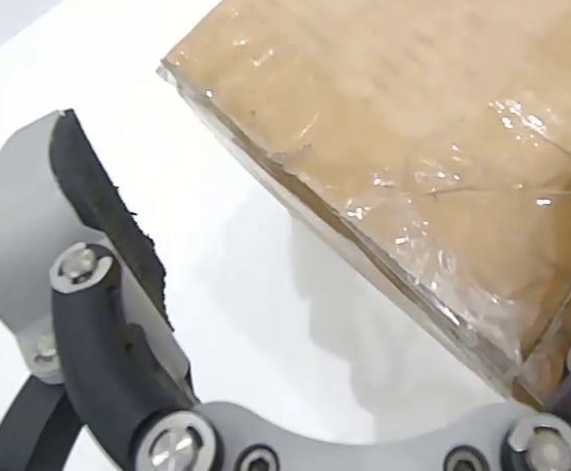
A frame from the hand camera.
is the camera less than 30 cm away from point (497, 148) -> Yes.
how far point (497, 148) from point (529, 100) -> 1.6 cm.
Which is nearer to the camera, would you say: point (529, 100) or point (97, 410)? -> Point (97, 410).
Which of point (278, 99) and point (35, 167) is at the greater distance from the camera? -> Point (278, 99).
